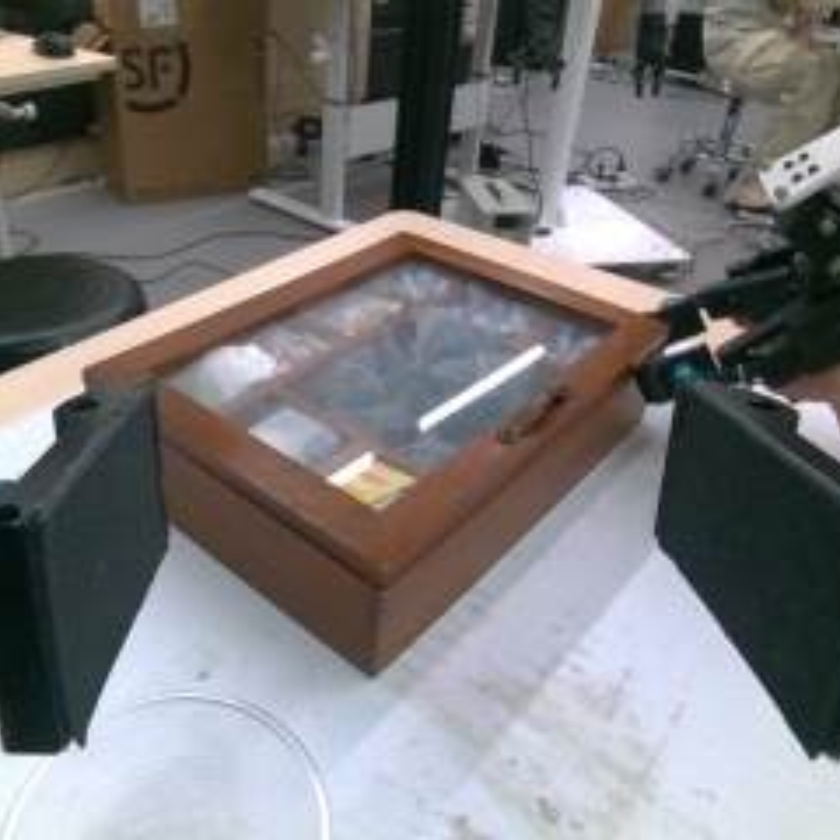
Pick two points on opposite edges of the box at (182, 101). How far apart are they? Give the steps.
Physical size ≈ 54.9 cm
Edges: (99, 101), (264, 101)
Size in pixels = 264 - 99 = 165 px
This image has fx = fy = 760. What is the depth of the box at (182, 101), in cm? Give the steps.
Depth = focal length × physical size / size in pixels = 760 × 54.9 / 165 = 252.9 cm
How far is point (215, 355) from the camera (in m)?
0.397
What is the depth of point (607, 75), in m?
3.897
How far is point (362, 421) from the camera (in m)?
0.363
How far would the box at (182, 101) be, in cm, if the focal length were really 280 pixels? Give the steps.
Depth = focal length × physical size / size in pixels = 280 × 54.9 / 165 = 93.2 cm
